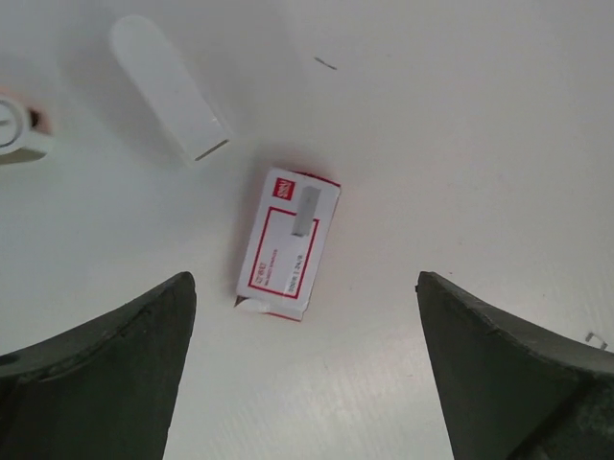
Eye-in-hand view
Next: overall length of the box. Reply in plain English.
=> I'd put the box at 3.0 inches.
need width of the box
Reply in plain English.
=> Something like 1.5 inches.
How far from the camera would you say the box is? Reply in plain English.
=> About 8.4 inches.
